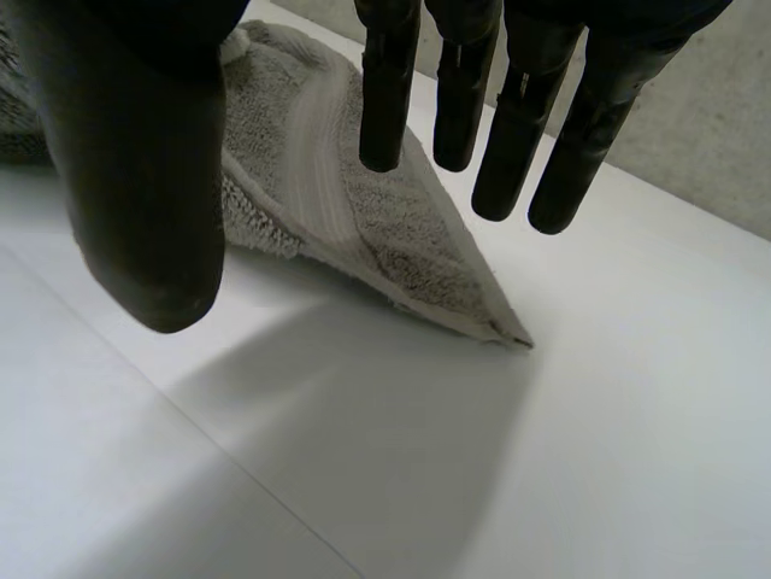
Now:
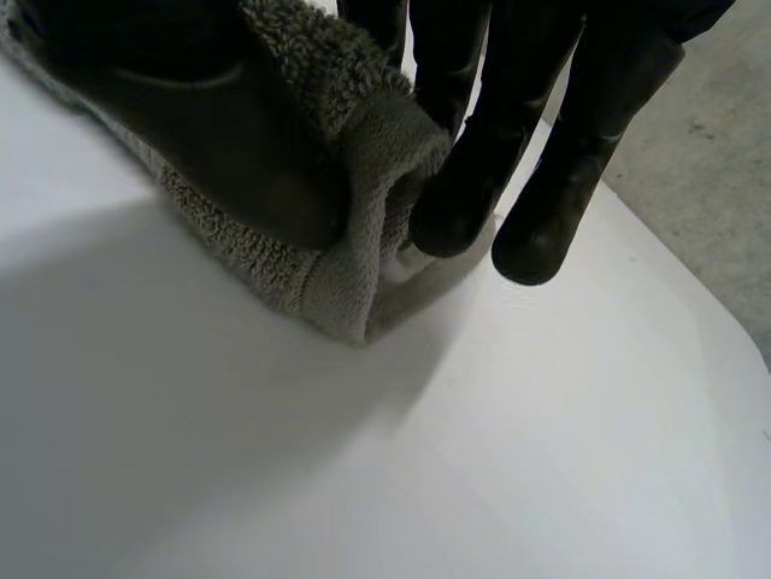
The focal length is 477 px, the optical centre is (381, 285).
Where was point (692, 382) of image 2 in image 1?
out of view
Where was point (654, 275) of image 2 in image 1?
out of view
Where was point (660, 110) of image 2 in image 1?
out of view
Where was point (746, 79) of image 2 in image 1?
out of view
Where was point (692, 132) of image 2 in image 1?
out of view
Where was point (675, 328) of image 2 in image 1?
out of view
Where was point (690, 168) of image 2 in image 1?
out of view
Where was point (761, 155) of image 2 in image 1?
out of view
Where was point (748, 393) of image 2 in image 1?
out of view
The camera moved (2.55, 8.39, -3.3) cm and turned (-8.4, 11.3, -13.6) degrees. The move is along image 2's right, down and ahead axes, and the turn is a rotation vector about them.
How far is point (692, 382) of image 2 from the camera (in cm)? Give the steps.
Same point in image 1: out of view, so can't triangulate
Estimated depth ~ 36.8 cm
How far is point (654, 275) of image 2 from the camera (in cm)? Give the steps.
Same point in image 1: out of view, so can't triangulate
Estimated depth ~ 49.7 cm
